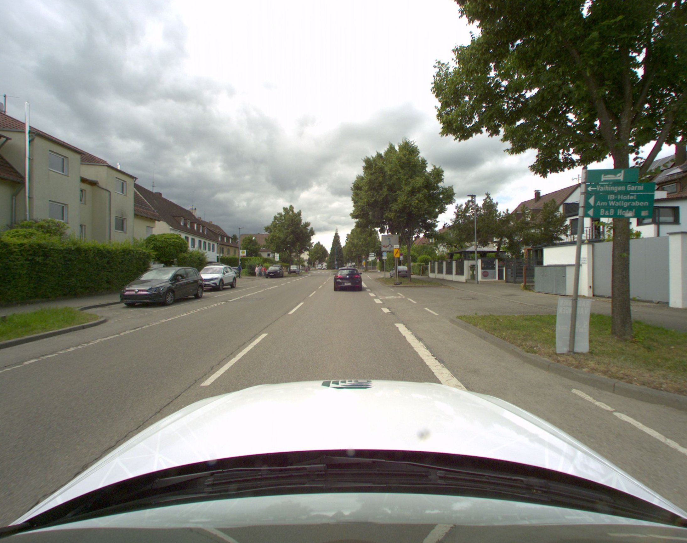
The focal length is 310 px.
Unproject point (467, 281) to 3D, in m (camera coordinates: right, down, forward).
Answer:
(9.34, 0.72, 22.97)

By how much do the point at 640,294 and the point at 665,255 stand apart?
1495mm

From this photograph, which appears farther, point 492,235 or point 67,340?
point 492,235

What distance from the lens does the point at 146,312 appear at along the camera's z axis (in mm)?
10421

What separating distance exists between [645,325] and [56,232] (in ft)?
70.4

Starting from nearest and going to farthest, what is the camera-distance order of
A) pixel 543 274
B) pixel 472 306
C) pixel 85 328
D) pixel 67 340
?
pixel 67 340 < pixel 85 328 < pixel 472 306 < pixel 543 274

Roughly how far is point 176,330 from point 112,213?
64.5ft

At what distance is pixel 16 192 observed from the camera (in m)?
15.9

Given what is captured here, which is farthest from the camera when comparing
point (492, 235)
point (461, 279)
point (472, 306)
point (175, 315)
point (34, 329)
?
point (461, 279)

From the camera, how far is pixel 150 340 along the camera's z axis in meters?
6.38

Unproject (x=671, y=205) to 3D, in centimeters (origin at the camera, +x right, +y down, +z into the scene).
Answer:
(2218, -441, 2052)

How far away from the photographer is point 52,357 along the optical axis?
5.28 metres

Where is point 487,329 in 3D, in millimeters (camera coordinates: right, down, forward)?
(3054, 1212, 6477)

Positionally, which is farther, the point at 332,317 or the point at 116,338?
the point at 332,317

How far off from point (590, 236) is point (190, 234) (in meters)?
46.7

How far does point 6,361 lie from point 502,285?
65.7 feet

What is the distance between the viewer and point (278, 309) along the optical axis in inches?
427

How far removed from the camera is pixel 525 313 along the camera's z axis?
27.7ft

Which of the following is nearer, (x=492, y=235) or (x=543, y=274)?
(x=543, y=274)

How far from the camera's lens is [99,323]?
8529 mm

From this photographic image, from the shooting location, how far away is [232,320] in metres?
8.69

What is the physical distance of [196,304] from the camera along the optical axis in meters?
12.5

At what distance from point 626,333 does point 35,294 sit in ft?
61.0
